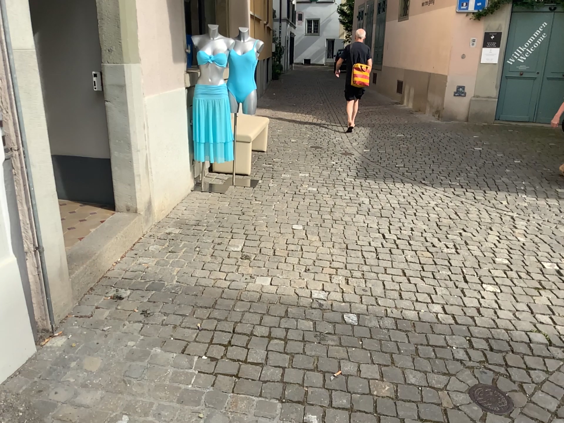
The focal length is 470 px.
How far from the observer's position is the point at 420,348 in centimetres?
244

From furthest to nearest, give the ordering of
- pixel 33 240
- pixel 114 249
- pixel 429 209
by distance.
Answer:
pixel 429 209
pixel 114 249
pixel 33 240

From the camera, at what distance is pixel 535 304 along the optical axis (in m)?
2.95

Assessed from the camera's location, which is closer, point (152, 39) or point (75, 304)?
point (75, 304)

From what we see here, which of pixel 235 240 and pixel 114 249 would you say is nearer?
pixel 114 249

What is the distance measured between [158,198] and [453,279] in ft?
7.66

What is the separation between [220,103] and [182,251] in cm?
174

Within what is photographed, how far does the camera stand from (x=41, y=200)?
2221mm

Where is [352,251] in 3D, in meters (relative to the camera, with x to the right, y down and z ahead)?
(0.57, 0.30, 3.56)

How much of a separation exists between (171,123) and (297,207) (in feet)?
4.54

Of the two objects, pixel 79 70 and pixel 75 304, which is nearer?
pixel 75 304

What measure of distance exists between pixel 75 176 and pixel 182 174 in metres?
0.98

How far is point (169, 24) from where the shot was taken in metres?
3.88

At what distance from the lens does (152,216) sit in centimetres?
371

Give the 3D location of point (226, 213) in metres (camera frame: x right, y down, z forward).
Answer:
(-0.45, 0.02, 4.15)

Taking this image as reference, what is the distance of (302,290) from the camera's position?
116 inches

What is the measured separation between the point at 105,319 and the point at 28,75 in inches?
49.8

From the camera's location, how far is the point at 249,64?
484 cm

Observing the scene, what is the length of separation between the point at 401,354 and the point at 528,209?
3290mm

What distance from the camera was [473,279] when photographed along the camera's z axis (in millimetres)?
3215

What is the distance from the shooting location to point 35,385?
1988mm

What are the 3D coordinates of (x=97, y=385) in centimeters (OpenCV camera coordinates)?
(-78, 75, 202)

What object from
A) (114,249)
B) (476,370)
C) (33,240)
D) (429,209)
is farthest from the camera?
(429,209)
